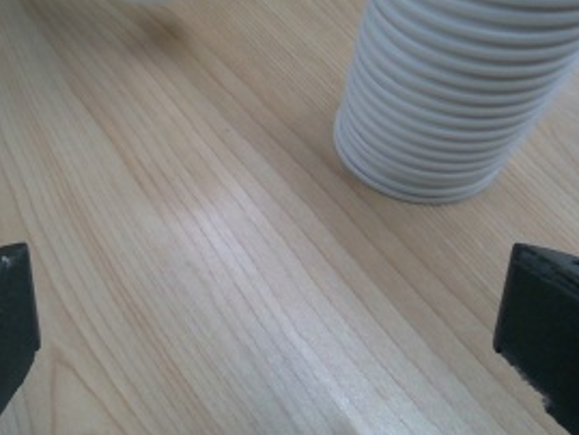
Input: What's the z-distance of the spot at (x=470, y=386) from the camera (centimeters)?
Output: about 15.9 centimeters
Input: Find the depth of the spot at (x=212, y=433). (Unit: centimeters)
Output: about 14.0 centimeters
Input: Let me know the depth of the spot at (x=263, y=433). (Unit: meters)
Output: about 0.142 meters
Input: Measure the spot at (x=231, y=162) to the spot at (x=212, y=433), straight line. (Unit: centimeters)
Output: about 11.2 centimeters
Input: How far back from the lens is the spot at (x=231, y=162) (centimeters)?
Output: about 20.6 centimeters
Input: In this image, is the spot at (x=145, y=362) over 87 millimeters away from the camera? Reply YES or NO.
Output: YES
